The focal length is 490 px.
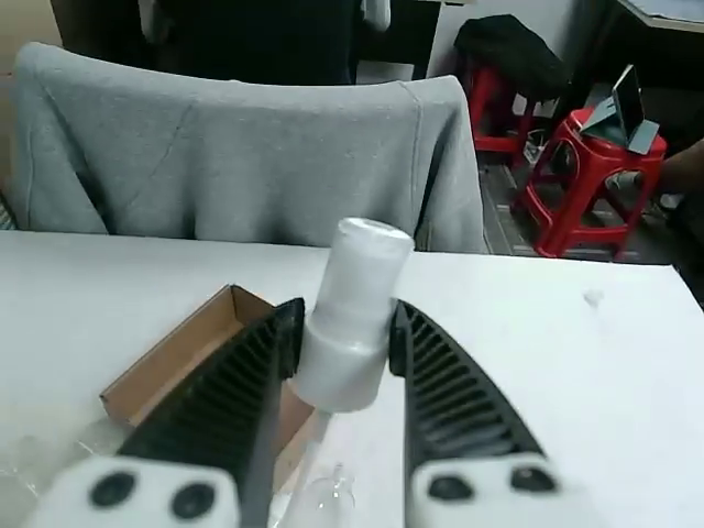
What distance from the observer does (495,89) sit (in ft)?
6.495

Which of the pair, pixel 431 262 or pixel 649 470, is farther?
pixel 431 262

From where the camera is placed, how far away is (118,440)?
1.412ft

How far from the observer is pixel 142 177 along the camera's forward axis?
52.7cm

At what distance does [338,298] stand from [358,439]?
35.1cm

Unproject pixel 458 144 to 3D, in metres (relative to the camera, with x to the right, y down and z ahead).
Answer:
(0.104, -0.131, 0.545)

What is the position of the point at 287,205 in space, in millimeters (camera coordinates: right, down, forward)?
(-86, -67, 563)

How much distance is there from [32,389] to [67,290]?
0.125 m

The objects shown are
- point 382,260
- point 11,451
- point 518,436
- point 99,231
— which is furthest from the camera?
point 99,231

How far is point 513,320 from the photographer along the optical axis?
574 mm

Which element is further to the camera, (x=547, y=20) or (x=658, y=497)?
(x=547, y=20)

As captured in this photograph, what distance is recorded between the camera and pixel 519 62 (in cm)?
180.9

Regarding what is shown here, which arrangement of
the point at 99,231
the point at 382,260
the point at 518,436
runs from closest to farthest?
1. the point at 518,436
2. the point at 382,260
3. the point at 99,231

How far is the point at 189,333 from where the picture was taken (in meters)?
0.473

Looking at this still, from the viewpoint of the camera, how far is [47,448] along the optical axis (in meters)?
0.420

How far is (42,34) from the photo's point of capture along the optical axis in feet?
3.880

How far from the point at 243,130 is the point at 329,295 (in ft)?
1.309

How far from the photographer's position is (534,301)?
60.0cm

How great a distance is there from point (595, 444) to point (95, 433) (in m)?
0.452

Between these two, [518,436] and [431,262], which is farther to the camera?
[431,262]

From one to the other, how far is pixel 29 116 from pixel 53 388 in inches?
10.54

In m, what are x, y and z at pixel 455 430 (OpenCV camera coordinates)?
(0.017, 0.031, 0.092)

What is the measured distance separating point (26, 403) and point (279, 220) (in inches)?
11.91
